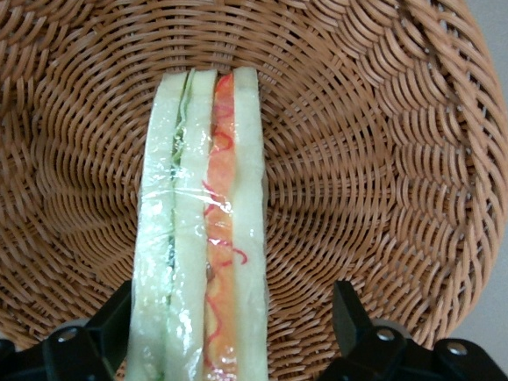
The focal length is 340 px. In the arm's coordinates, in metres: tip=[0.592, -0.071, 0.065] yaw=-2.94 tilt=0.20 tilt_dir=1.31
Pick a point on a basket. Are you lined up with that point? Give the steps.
Basket: at (385, 120)
Where the gripper would land: (241, 287)
Error right in the image ≈ 0.074 m
Error up in the image ≈ 0.071 m
Image right, in the arm's axes = (cos(yaw), sin(yaw)) = (cos(-2.94), sin(-2.94)) = (-0.980, -0.200)
Image up, in the arm's axes = (-sin(yaw), cos(yaw)) = (0.200, -0.980)
Move = error right × image right + error up × image up = 0.074 × (-0.980, -0.200) + 0.071 × (0.200, -0.980) = (-0.058, -0.084) m
Target = tip + move = (0.592, -0.071) + (-0.058, -0.084) = (0.534, -0.155) m
Distance to move = √((-0.058)² + (-0.084)²) = 0.102 m
Lined up (within 0.02 m)? 0.102 ≥ 0.02, so no
